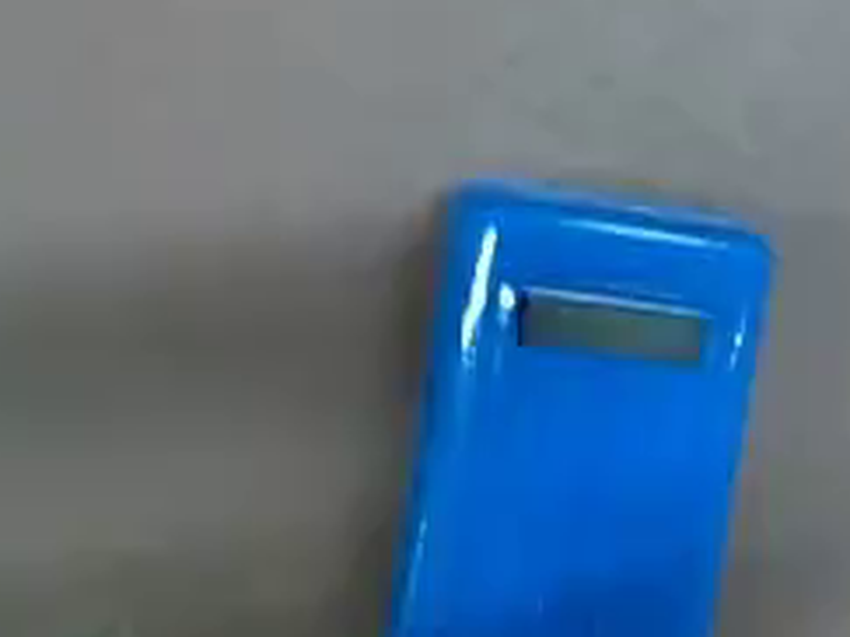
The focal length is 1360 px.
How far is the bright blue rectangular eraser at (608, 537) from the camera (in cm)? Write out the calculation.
Physical size ≈ 5.0 cm
Opposite edges: (410, 508), (721, 554)
Apparent size = √((721 - 410)² + (554 - 508)²) = 314 px
Depth = focal length × physical size / apparent size = 1360 × 5.0 / 314 = 21.7 cm
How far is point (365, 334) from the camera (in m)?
0.248
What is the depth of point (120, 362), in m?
0.245
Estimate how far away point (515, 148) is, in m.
0.248
